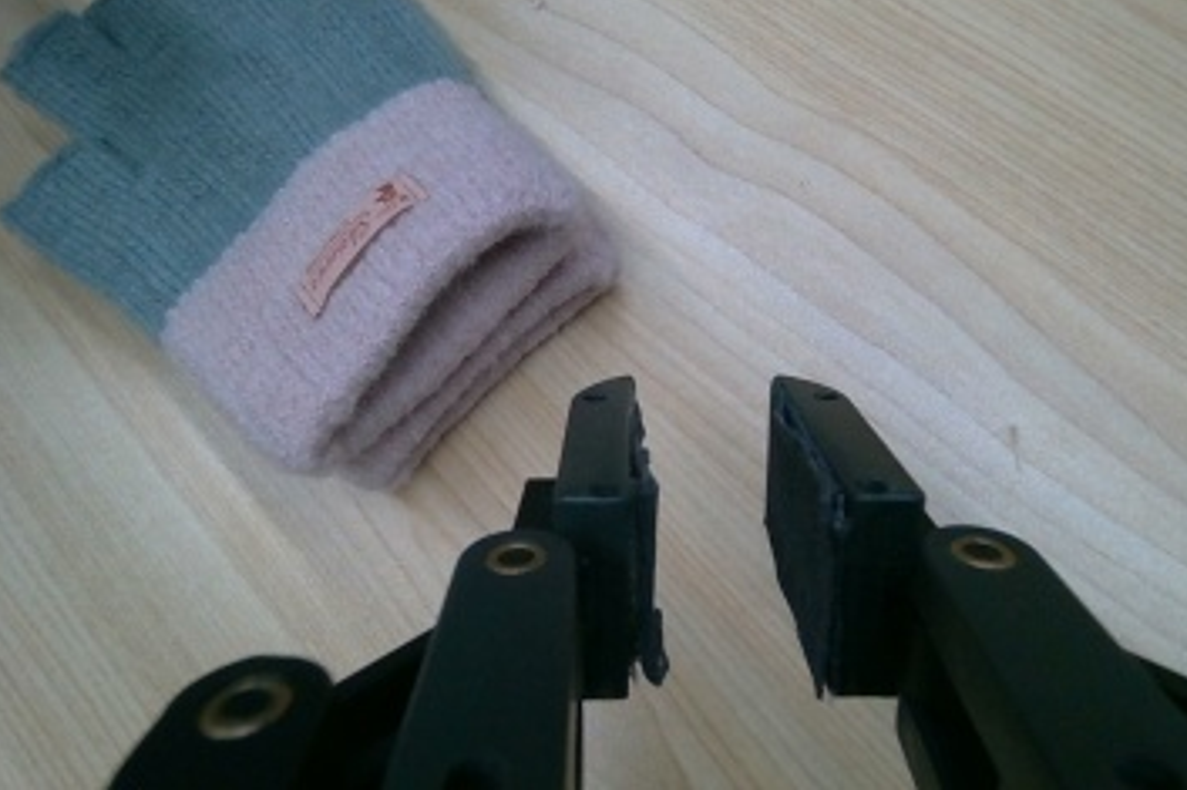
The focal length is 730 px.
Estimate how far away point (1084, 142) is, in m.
0.178
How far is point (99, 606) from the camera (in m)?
0.160
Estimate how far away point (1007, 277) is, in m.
0.169
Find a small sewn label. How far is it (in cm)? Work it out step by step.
Pixel: (398, 193)
Edge pixels: (301, 301), (412, 179)
Apparent size = √((412 − 301)² + (301 − 179)²) = 165 px
Physical size ≈ 3.2 cm
Distance from the camera = focal length × physical size ÷ apparent size = 730 × 3.2 ÷ 165 = 14.2 cm
